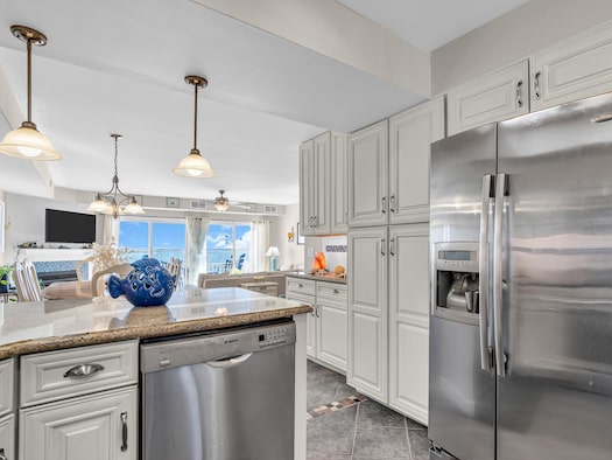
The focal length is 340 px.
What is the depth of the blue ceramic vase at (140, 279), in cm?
158.2
